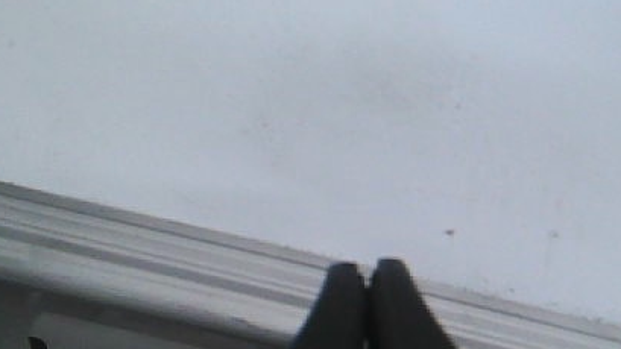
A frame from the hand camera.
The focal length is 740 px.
Input: Where does the rail @ x=113, y=235 sit laterally compared with the fingertips? In cm, please.
Output: 5.8 left
Input: How far should the end effector advance along its axis to be level with the rail @ x=113, y=235? In cm, please. Leave out the unit.
Output: 4.8
